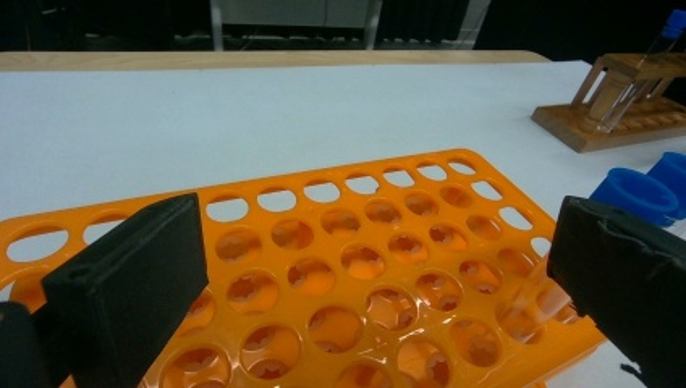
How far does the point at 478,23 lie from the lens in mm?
2566

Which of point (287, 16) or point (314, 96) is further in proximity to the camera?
point (287, 16)

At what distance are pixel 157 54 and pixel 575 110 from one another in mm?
483

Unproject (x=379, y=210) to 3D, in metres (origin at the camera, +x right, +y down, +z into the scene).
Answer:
(0.018, 0.008, 0.173)

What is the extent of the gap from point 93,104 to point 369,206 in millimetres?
257

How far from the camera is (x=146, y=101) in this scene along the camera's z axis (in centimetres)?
29.9

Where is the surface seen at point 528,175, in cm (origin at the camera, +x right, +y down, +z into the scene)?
(15.9, -1.7, 30.1)

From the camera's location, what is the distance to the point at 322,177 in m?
0.180

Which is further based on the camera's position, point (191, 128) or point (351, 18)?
point (351, 18)

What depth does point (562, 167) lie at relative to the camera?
0.320m

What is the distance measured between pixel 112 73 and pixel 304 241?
29.5 centimetres

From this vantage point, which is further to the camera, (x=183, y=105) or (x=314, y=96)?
(x=314, y=96)

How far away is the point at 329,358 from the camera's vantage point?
113 mm

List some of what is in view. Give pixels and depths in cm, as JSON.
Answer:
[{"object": "wooden rack", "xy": [615, 120], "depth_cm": 34.8}]

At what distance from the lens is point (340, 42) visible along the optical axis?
218.9 cm

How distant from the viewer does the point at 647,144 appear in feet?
1.259

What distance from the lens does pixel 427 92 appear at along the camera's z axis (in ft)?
1.301

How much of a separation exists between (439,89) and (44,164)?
1.218 feet
